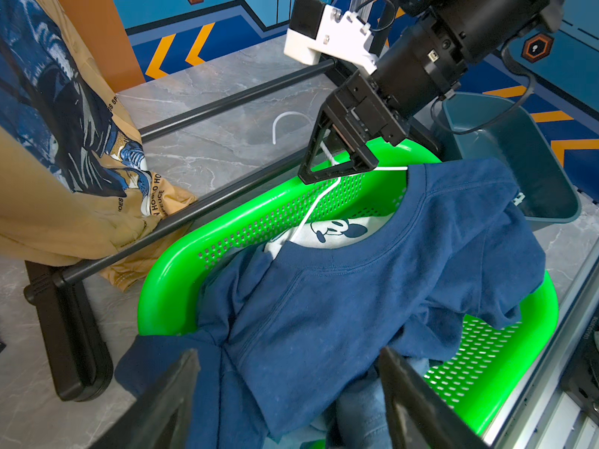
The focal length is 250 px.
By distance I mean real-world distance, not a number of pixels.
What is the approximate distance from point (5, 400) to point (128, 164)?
0.27 metres

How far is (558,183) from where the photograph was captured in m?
0.41

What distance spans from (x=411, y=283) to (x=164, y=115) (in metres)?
0.46

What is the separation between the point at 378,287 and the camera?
0.802 feet

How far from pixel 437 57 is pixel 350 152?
8.9 centimetres

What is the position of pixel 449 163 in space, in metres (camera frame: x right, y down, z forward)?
(0.185, -0.071, 0.317)

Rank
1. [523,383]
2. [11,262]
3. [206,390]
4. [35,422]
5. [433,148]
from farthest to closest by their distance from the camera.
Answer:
[433,148] > [523,383] > [11,262] > [35,422] > [206,390]

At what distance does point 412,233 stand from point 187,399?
25.9 centimetres

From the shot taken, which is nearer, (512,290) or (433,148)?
(512,290)

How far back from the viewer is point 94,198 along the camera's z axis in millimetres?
240

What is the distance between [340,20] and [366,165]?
0.402ft

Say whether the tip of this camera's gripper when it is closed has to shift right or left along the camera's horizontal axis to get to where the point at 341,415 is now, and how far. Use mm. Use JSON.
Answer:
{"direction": "right", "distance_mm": 36}

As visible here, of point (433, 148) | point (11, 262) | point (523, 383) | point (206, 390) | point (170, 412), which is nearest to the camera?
point (170, 412)

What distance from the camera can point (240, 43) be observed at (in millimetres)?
553

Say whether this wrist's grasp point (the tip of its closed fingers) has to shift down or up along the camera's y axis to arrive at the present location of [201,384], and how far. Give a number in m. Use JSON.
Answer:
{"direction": "down", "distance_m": 0.069}

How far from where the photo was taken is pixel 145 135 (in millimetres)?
378

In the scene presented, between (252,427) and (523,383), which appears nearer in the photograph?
(252,427)

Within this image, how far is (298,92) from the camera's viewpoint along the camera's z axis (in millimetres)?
506

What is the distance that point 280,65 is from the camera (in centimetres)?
54.0

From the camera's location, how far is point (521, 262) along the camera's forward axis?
0.880 feet

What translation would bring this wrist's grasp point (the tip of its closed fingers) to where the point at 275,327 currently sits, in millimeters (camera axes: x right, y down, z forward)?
(-19, 37, 127)

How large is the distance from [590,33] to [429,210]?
0.47 m

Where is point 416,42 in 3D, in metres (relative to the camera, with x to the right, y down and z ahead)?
(0.091, -0.133, 0.196)

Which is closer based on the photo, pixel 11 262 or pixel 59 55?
pixel 59 55

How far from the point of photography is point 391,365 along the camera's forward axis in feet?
0.31

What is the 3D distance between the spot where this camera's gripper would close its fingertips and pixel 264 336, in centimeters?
13.4

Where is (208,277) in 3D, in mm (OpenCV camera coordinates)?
(-98, 53, 267)
